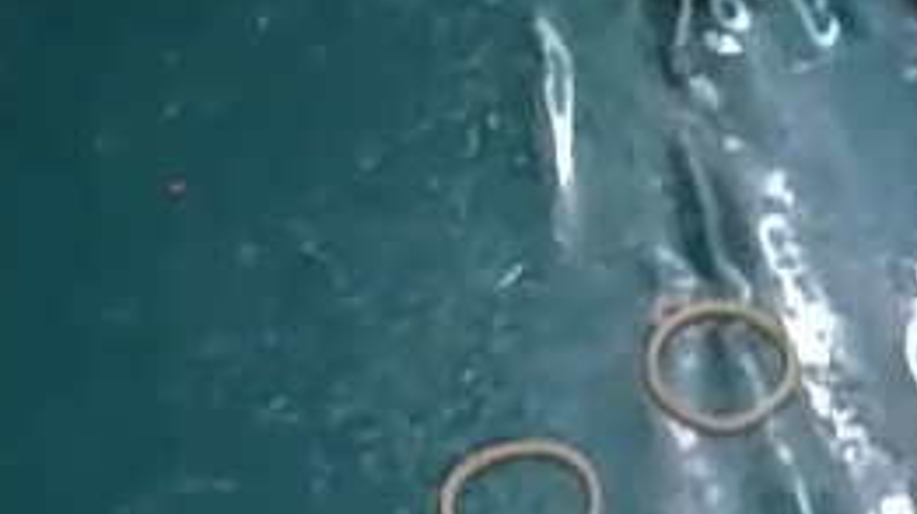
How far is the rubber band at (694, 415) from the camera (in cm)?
39.1
